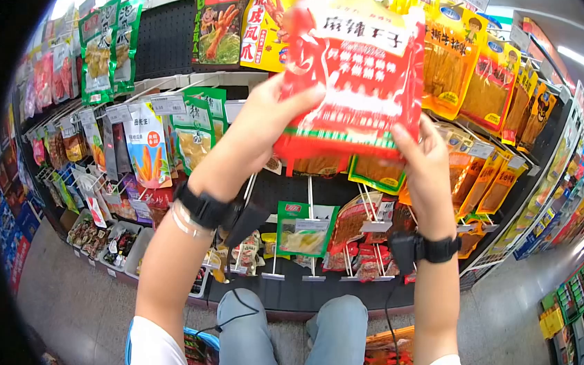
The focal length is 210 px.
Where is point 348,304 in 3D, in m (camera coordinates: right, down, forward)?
(0.155, 0.354, 0.529)

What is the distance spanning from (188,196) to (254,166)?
0.076 m

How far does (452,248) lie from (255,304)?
0.569m

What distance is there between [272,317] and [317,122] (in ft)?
3.318

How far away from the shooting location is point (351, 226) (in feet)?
2.409

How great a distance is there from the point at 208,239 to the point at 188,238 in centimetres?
2.4

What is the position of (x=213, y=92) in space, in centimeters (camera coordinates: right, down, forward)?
(-20.1, -22.5, 47.9)

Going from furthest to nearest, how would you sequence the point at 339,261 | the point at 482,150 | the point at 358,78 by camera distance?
the point at 339,261 > the point at 482,150 > the point at 358,78

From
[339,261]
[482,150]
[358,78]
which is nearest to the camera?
[358,78]

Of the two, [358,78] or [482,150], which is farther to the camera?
[482,150]

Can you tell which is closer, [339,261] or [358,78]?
[358,78]

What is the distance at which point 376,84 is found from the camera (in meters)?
0.208

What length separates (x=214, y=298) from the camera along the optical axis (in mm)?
853

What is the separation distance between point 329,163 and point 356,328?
47.5cm

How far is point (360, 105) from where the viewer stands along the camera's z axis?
0.699 feet

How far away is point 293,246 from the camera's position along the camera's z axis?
2.311ft

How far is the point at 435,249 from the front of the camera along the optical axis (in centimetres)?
21.4

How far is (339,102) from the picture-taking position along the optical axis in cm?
21.2

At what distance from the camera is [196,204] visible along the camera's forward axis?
0.199 metres

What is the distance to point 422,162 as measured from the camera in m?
0.200

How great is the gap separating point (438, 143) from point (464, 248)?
2.547 ft

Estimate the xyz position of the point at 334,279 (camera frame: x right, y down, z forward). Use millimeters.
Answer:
(198, 472, 945)
